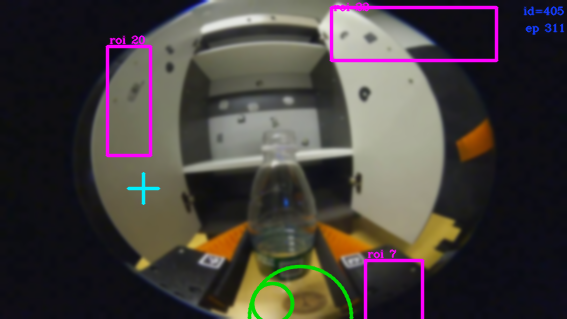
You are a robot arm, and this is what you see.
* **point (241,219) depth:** 364 millimeters
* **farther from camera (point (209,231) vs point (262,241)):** point (209,231)
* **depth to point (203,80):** 434 millimeters
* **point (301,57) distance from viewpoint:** 418 millimeters
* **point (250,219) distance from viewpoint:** 110 millimeters
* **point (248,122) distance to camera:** 551 millimeters
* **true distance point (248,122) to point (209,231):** 472 millimeters
